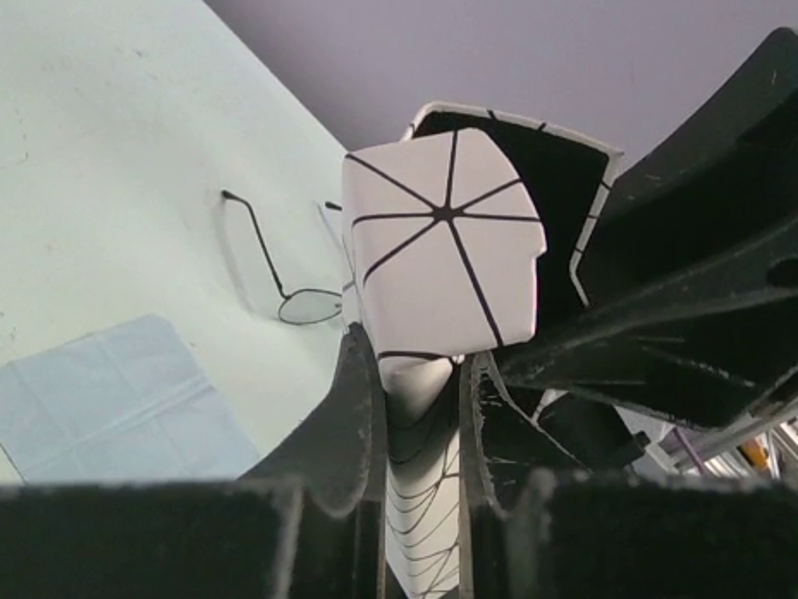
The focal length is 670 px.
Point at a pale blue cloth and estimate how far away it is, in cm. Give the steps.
Position in the image: (116, 405)
Opposite edges: (11, 458), (214, 388)
Size in the image = sqrt((214 - 11)^2 + (458 - 388)^2) = 215 px
Physical size ≈ 13.6 cm
Depth = focal length * physical size / size in the image = 670 * 13.6 / 215 = 42.4 cm
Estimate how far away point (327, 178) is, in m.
0.755
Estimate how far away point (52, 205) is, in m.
0.483
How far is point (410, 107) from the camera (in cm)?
85.1
